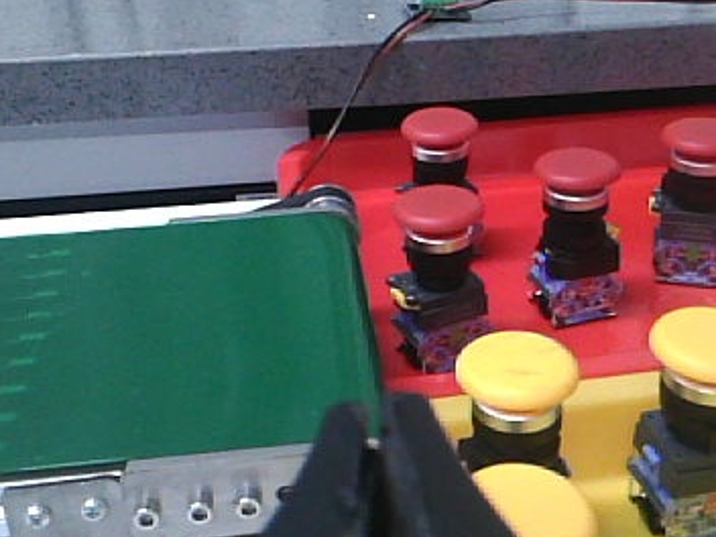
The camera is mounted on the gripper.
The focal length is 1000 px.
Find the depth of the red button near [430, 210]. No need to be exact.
The distance between the lens and the red button near [430, 210] is 41 centimeters.
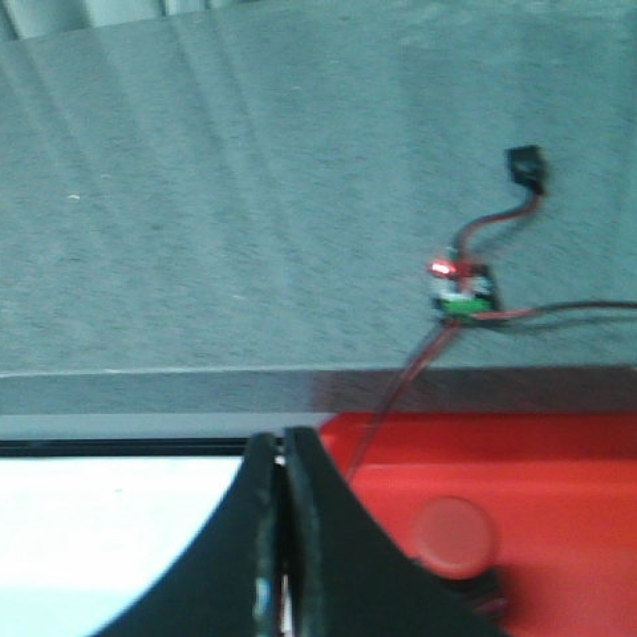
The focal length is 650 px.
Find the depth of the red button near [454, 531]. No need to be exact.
The distance between the lens and the red button near [454, 531] is 29 centimeters.
